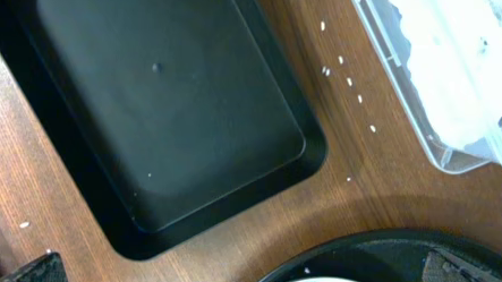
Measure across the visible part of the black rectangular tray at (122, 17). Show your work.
Physical size ≈ 19.5 cm
Edge pixels: (35, 112), (253, 0)
Size in pixels = √((253 - 35)² + (112 - 0)²) = 245 px
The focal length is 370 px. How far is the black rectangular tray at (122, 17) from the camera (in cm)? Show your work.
Depth = focal length × physical size / size in pixels = 370 × 19.5 / 245 = 29.4 cm
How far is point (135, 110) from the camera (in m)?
0.315
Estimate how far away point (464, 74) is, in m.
0.271
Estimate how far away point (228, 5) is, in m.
0.310
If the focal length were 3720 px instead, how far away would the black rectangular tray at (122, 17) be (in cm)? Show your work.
Depth = focal length × physical size / size in pixels = 3720 × 19.5 / 245 = 296.1 cm
